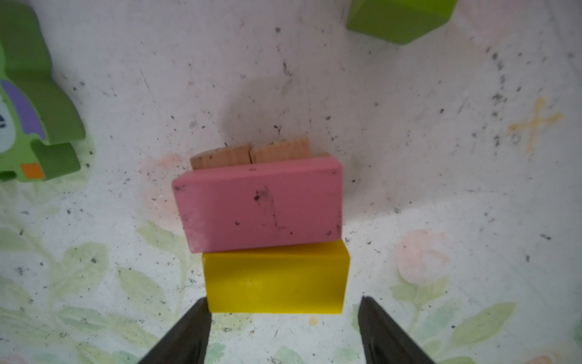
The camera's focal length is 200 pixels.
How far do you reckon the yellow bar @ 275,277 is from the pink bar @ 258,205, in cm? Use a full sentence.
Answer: A straight line from the yellow bar @ 275,277 to the pink bar @ 258,205 would be 3.0 cm long.
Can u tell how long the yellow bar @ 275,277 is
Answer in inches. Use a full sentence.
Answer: From one end to the other, the yellow bar @ 275,277 is roughly 2.3 in.
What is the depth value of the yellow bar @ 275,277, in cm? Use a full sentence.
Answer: The camera is separated from the yellow bar @ 275,277 by 8.3 cm.
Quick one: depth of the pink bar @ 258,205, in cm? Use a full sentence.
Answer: Looking through the camera, the pink bar @ 258,205 is about 7.3 cm away.
